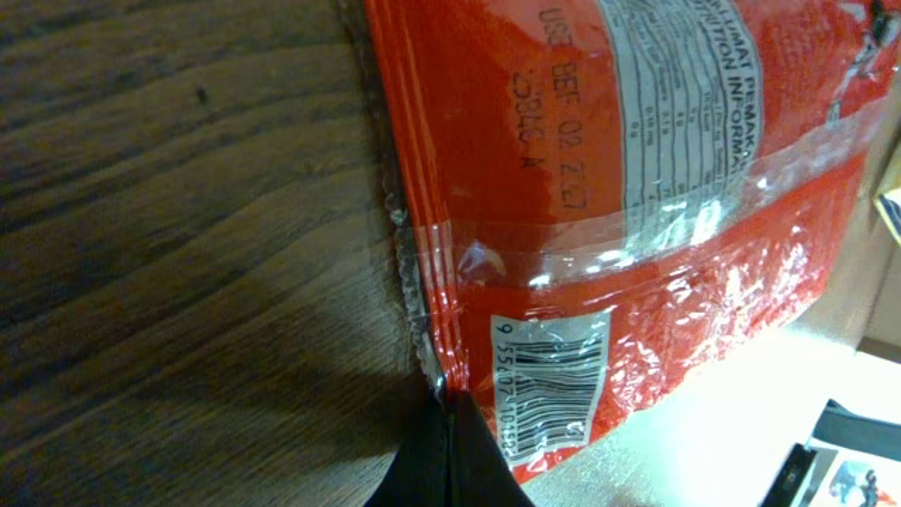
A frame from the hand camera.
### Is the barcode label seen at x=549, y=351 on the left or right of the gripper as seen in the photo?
To center on the barcode label seen at x=549, y=351, the arm must translate right.

